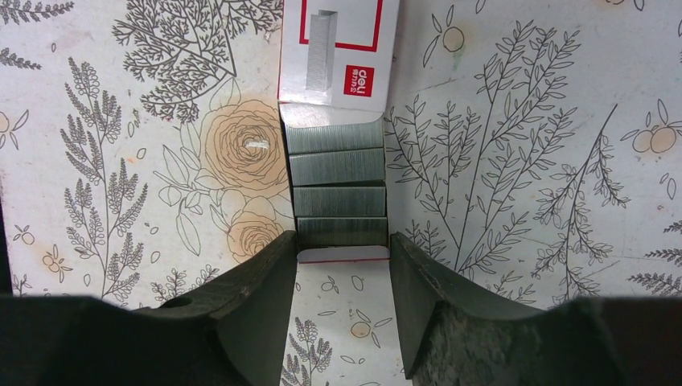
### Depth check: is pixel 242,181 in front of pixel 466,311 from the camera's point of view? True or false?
False

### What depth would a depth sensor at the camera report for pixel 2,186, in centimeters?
14.9 centimetres

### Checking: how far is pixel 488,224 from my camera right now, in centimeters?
14.9 centimetres

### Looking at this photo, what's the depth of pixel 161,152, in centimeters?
14.3 centimetres

